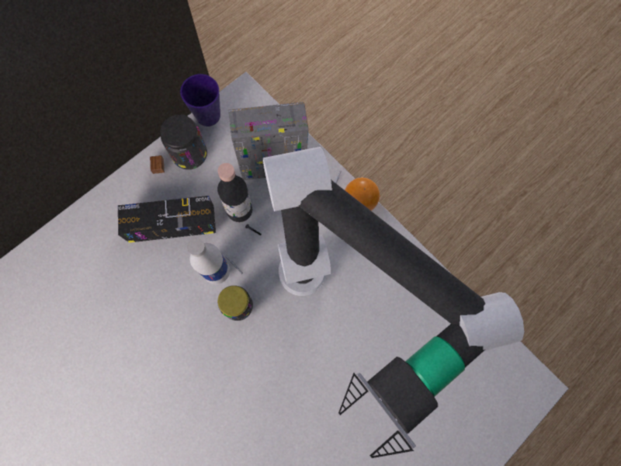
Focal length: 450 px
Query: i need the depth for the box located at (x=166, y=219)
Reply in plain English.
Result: The box located at (x=166, y=219) is at a depth of 38.2 inches.
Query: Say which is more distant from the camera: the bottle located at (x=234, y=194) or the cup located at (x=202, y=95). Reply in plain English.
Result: Out of the bottle located at (x=234, y=194) and the cup located at (x=202, y=95), the one further from the camera is the cup.
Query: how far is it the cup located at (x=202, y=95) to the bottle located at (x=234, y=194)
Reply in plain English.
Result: The cup located at (x=202, y=95) and the bottle located at (x=234, y=194) are 13.2 inches apart.
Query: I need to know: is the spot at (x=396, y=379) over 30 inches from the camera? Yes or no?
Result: no
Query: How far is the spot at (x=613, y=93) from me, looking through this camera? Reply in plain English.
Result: The distance between the camera and the spot at (x=613, y=93) comes out to 86.6 inches.
